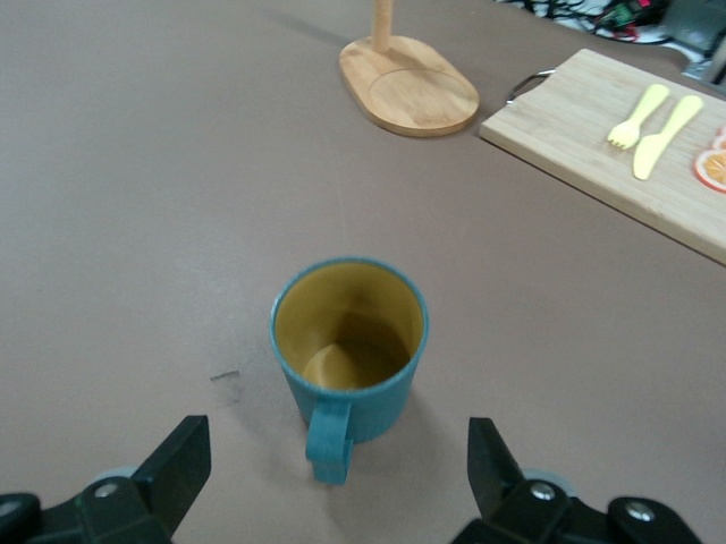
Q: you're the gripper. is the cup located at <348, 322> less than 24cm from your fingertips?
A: Yes.
